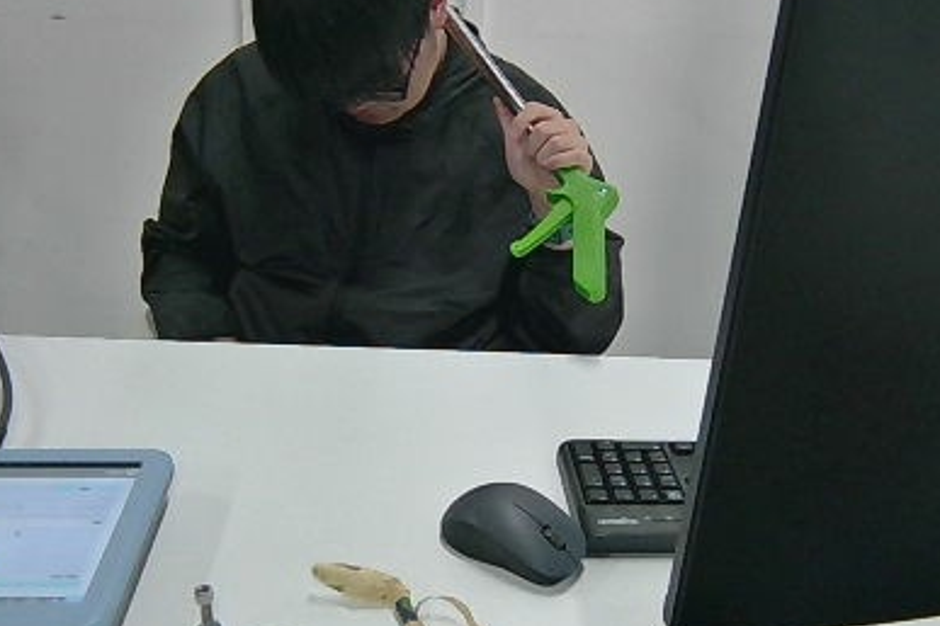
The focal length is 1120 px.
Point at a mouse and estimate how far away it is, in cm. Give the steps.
Location: (504, 525)
Endpoints: (452, 504), (581, 555)
Span in the image = √((581 - 452)² + (555 - 504)²) = 139 px
Actual span ≈ 9.7 cm
Distance from the camera = focal length · actual span / span in the image = 1120 · 9.7 / 139 = 78.2 cm
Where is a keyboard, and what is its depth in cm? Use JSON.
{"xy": [627, 488], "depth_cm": 83.8}
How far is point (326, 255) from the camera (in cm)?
132.0
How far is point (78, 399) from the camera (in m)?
0.972
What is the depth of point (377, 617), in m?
0.722
